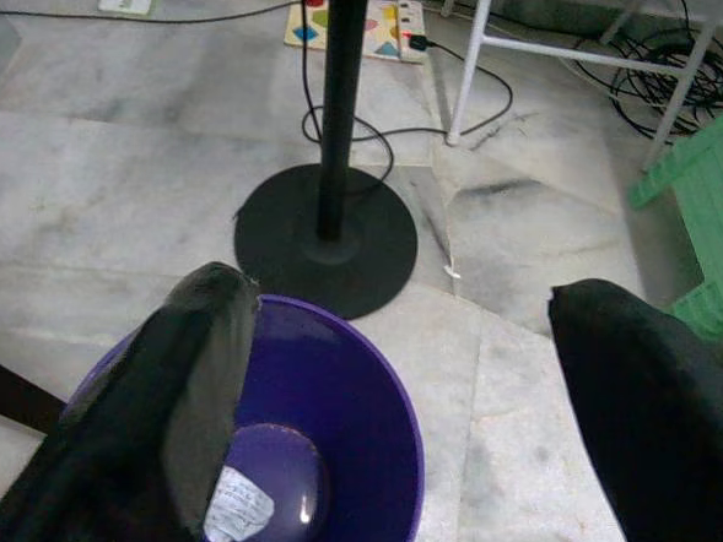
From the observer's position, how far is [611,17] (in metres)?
1.09

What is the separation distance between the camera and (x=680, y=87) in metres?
0.89

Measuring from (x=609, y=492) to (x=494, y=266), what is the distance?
0.76 metres

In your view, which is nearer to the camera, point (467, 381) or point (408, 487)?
point (408, 487)

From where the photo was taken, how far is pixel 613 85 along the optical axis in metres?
1.05

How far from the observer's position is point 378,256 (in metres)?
0.77

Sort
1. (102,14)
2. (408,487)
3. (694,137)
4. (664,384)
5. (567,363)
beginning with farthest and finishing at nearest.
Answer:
(102,14), (694,137), (408,487), (567,363), (664,384)

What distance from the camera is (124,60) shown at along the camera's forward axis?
36.11 inches

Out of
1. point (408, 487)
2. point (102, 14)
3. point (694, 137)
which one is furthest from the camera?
point (102, 14)

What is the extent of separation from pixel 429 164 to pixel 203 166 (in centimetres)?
39.1

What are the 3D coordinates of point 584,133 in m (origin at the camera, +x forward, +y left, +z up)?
(0.980, -0.441, 0.272)

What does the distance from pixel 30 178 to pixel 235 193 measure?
31.7cm

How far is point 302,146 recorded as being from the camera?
0.88m

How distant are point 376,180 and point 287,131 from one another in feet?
0.63

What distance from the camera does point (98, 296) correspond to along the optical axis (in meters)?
0.71

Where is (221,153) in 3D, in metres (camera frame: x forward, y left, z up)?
(0.849, 0.238, 0.199)

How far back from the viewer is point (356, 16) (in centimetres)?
47.2

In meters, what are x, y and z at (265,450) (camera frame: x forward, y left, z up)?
(0.633, 0.121, -0.228)

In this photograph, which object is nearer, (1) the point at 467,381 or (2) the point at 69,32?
(1) the point at 467,381

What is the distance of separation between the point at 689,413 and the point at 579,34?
1.29m

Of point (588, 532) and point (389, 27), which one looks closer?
point (588, 532)

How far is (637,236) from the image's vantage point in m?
0.88

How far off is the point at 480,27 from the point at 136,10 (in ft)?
2.19
